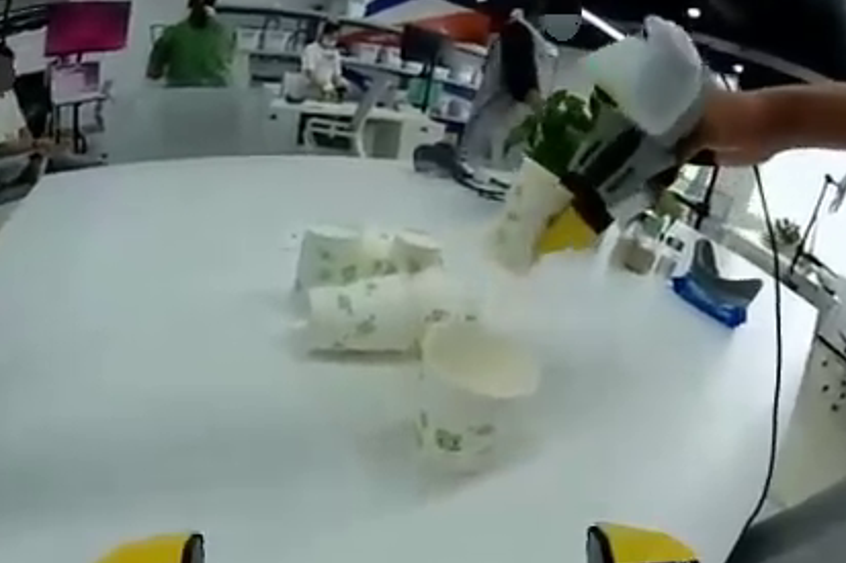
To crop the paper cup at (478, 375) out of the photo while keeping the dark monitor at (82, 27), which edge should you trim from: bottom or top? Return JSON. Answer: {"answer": "bottom"}
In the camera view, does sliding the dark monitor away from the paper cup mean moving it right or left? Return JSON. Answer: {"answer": "left"}
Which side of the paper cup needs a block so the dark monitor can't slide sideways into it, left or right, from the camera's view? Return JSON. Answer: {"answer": "left"}
